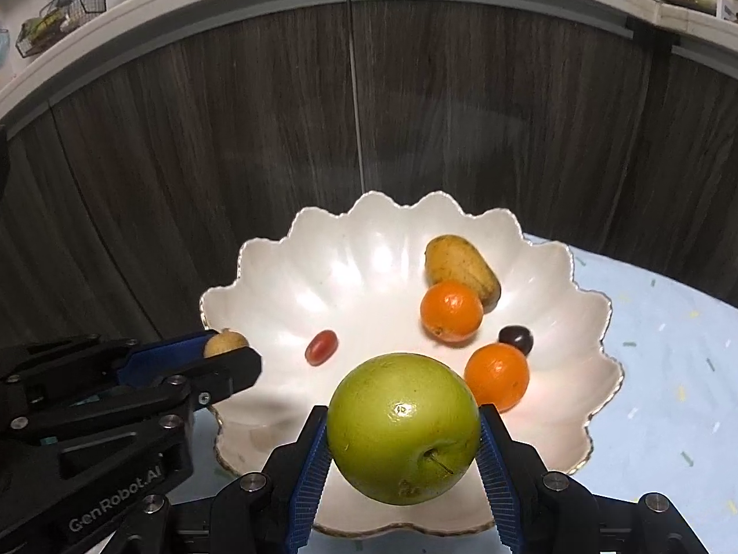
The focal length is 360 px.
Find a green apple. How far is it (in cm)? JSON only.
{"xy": [402, 418], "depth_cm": 9.0}
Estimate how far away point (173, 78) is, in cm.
26.9
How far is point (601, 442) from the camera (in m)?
0.221
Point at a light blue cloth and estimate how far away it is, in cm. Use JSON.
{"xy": [688, 426], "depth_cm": 21.6}
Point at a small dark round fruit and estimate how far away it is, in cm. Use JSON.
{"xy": [512, 331], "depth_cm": 25.7}
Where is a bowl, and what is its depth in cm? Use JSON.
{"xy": [347, 274], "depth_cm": 31.7}
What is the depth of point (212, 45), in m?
0.258
